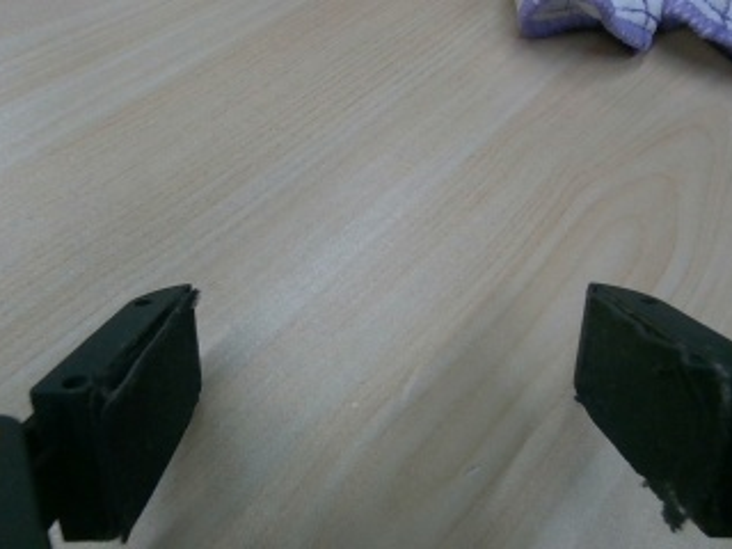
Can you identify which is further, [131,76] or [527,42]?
[527,42]

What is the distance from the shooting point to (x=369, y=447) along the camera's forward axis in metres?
0.10

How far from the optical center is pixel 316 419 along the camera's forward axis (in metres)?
0.10

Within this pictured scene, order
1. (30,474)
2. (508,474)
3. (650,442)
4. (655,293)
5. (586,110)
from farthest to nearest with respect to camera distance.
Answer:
(586,110) → (655,293) → (508,474) → (650,442) → (30,474)

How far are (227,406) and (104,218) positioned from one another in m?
0.06

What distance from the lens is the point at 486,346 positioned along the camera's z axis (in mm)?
118

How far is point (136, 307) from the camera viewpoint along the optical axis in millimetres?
78

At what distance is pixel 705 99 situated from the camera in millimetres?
169

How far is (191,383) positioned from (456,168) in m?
0.09

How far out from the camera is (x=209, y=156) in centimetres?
13.4

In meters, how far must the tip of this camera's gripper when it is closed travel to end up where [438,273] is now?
0.02

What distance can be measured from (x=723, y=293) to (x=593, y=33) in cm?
10.4

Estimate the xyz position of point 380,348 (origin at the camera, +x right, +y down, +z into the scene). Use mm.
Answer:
(3, 17, 114)

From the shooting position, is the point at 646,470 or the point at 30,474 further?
the point at 646,470

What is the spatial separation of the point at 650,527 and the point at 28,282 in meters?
0.15

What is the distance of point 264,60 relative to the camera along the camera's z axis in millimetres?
154

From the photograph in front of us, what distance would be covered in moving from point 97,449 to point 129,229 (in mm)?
75

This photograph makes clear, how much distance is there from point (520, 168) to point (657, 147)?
4.7 cm

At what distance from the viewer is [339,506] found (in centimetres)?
9.8

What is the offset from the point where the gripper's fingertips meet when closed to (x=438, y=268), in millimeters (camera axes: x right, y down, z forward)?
(12, -9, 12)

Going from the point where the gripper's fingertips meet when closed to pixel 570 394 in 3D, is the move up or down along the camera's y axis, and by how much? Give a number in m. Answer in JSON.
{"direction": "down", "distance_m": 0.020}

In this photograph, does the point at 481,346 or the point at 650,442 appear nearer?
the point at 650,442

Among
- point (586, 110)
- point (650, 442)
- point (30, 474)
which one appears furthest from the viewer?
point (586, 110)

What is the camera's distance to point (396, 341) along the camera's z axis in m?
0.12

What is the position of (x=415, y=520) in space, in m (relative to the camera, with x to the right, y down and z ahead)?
(0.010, 0.049, 0.098)

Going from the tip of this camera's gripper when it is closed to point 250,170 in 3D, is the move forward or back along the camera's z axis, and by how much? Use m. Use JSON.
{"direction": "forward", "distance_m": 0.020}

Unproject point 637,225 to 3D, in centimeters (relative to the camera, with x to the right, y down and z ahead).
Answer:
(7.5, -1.4, 14.0)
